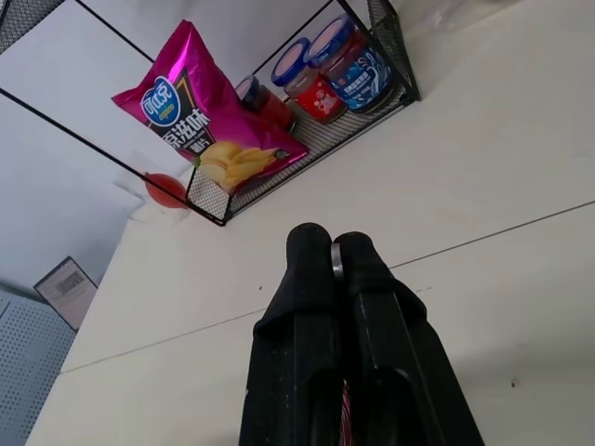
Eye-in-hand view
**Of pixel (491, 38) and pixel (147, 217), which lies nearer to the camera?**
Pixel (491, 38).

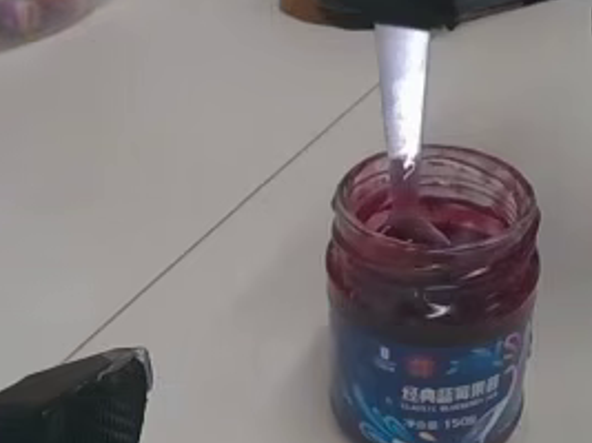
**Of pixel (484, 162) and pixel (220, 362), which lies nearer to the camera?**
Pixel (484, 162).

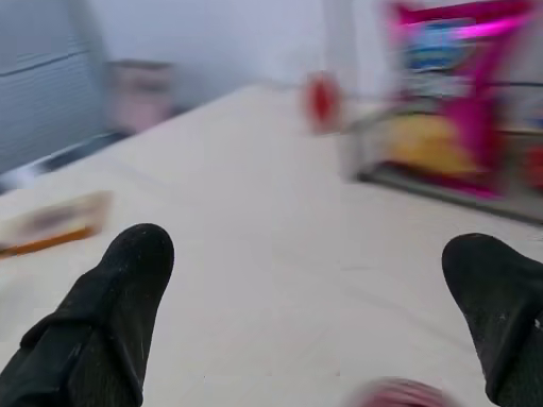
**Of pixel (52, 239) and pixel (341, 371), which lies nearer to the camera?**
Pixel (341, 371).

